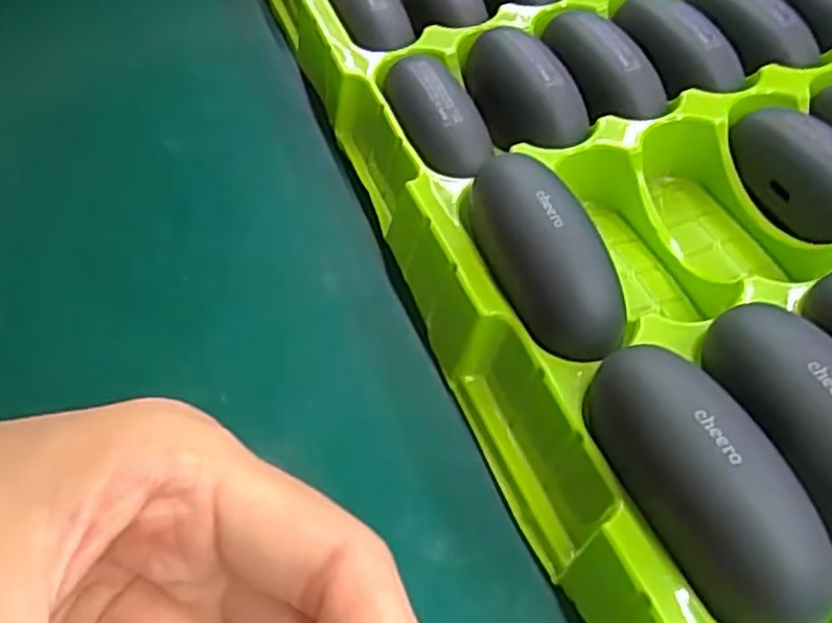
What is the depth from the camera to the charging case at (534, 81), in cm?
26.4
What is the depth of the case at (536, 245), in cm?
20.3
